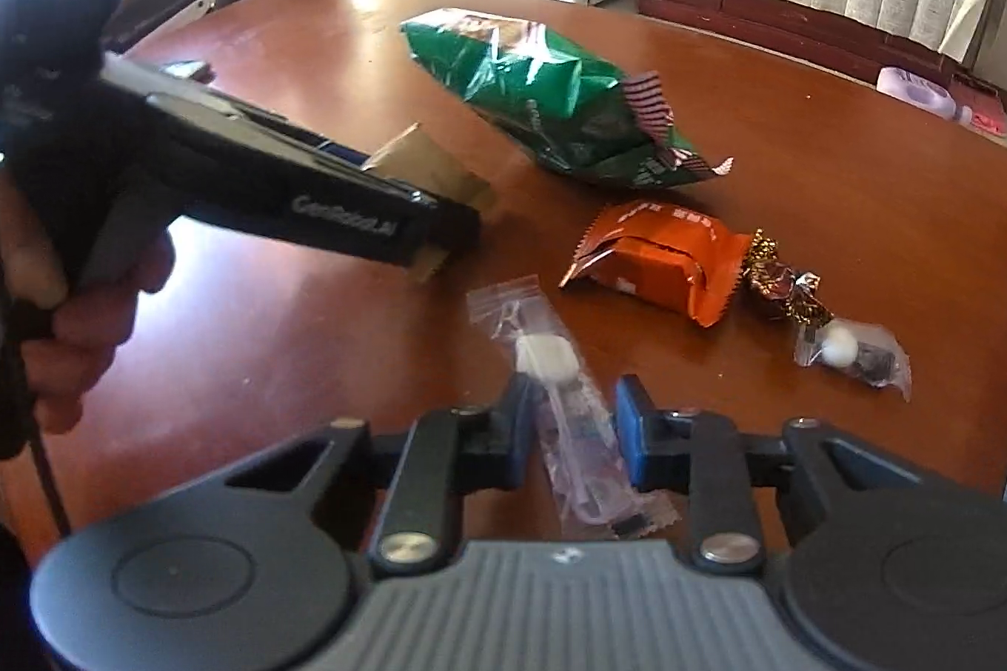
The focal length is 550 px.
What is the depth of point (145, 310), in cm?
19.8
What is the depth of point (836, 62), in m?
1.623
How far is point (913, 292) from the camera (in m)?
0.217
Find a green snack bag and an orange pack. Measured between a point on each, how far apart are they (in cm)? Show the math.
Green snack bag: pixel (591, 122), depth ≈ 19.3 cm
Orange pack: pixel (670, 256), depth ≈ 20.0 cm
Gap across the image ≈ 5.6 cm
Depth gap = 20.0 - 19.3 = 0.7 cm
Total distance = √(gap across the image² + depth gap²) = √(5.6² + 0.7²) = 5.6 cm
